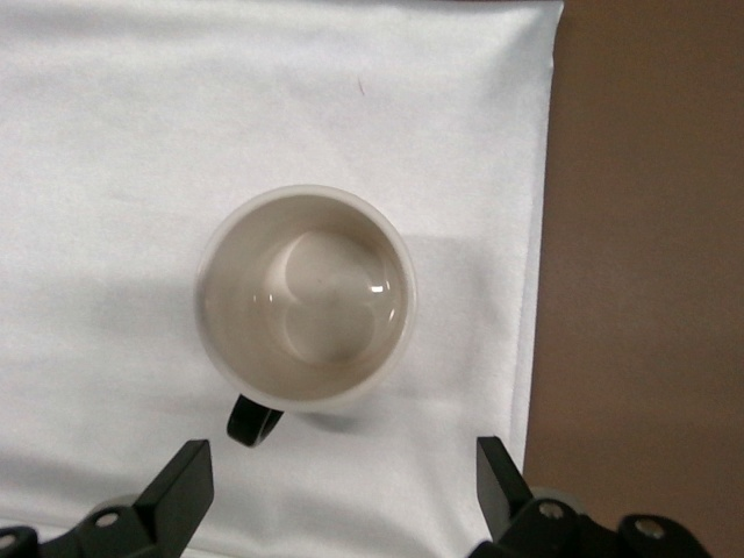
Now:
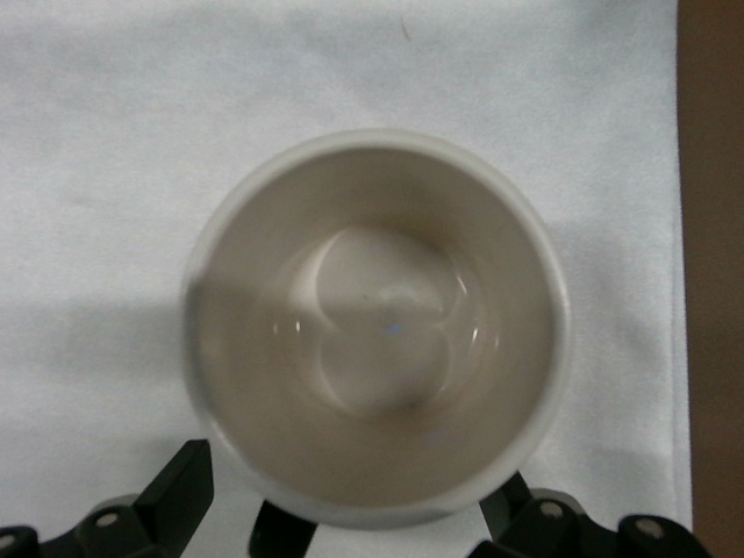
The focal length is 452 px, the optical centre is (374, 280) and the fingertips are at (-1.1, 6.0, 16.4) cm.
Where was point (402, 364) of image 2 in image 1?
[341, 328]
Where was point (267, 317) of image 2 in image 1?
[250, 291]
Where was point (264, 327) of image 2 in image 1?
[247, 297]
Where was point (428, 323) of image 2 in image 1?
[361, 302]
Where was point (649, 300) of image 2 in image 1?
[506, 293]
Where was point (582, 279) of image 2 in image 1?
[467, 275]
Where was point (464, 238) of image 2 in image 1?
[386, 244]
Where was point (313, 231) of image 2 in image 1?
[284, 233]
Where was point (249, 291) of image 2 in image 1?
[236, 271]
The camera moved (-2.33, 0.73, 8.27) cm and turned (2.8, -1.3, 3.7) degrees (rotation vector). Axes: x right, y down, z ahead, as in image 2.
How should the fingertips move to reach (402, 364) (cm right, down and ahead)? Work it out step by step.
Match in image 1: (341, 328)
Lens distortion: small
With the camera's turn undone = (341, 328) rotated by (-2.8, 1.3, -3.7) degrees = (355, 352)
Shift in x = 355 - 402 = -47 px
Pixels from centre = 355 - 374 = -19 px
Depth = (focal length * move right - pixels from centre * move ahead) / shift = (452 * (-2.33) - (-19) * 8.27) / (-47) = (-1053.16 - (-157.13)) / (-47) = -896.03 / (-47) = 19.1 cm
Right of the camera = (x - centre x) * depth / focal length = (402 - 374) * 19.1 / 452 = 1.2 cm
Down from the camera = (y - centre y) * depth / focal length = (364 - 280) * 19.1 / 452 = 3.5 cm
From the fingertips = (right, down, depth) - fingertips = (1.2, 3.5, 19.1) - (-1.1, 6.0, 16.4) = (2.3, -2.5, 2.7) cm
Is that point where the fingertips would close? no
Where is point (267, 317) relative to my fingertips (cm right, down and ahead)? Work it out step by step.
Match in image 1: (250, 291)
Lens distortion: small
With the camera's turn undone = (250, 291) rotated by (-2.8, 1.3, -3.7) degrees = (262, 321)
Shift in x = 262 - 267 = -5 px, too small to triangulate
Estimated depth ~ 17.5 cm
Right of the camera = (x - centre x) * depth / focal length = (267 - 374) * 17.5 / 452 = -4.1 cm
Down from the camera = (y - centre y) * depth / focal length = (317 - 280) * 17.5 / 452 = 1.4 cm
From the fingertips = (right, down, depth) - fingertips = (-4.1, 1.4, 17.5) - (-1.1, 6.0, 16.4) = (-3.0, -4.6, 1.1) cm
Is that point where the fingertips would close? no
